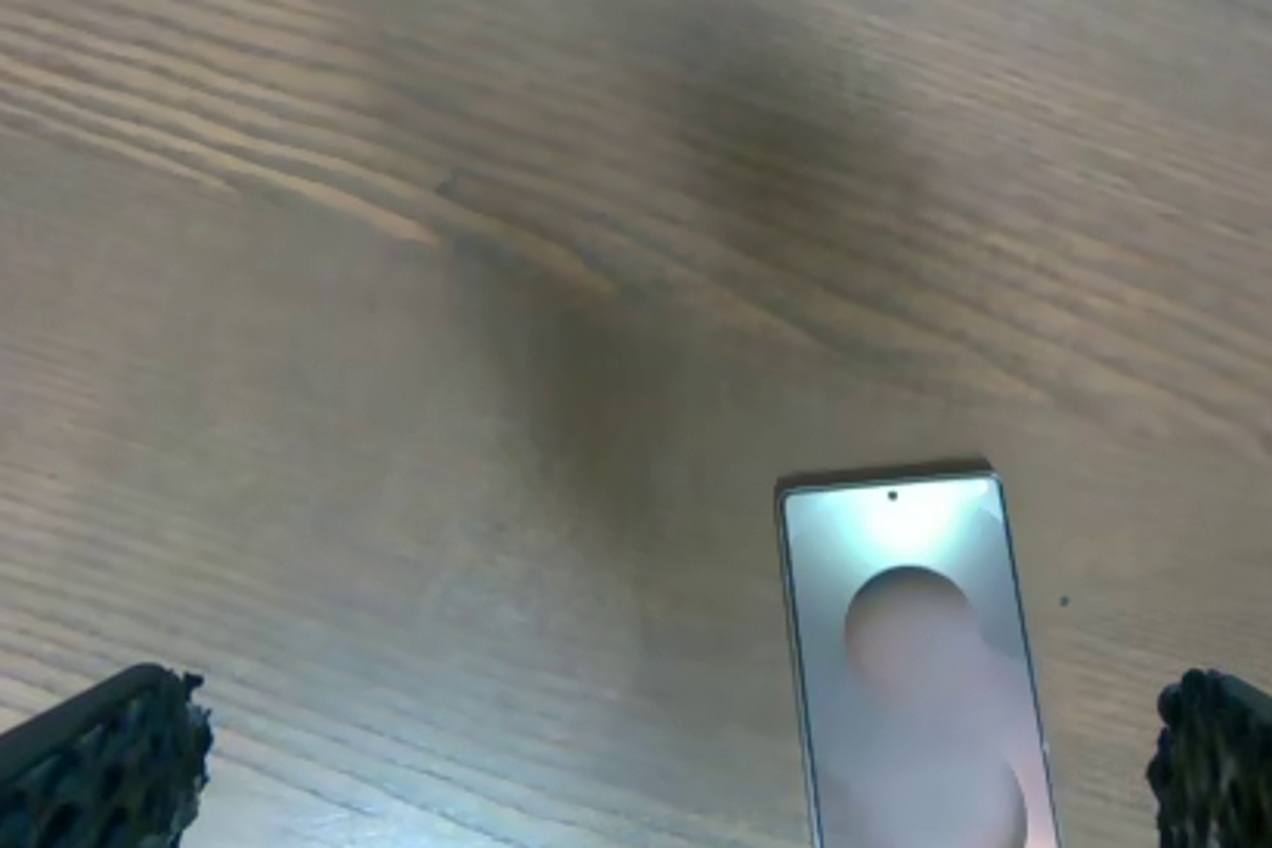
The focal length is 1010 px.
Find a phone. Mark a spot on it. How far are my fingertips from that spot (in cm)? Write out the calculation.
Where the fingertips would meet: at (678, 731), depth ≈ 9.5 cm
Phone: at (911, 654), depth ≈ 32.2 cm
Forward = object depth - fingertip depth = 32.2 - 9.5 = 22.7 cm
Right of the fingertips ≈ 7.2 cm
Down from the fingertips ≈ 5.6 cm
Distance = sqrt(forward^2 + right^2 + down^2) = sqrt(22.7^2 + 7.2^2 + 5.6^2) = 24.5 cm
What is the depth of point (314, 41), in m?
0.367
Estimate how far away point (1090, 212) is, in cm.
38.4
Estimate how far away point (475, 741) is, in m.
0.309
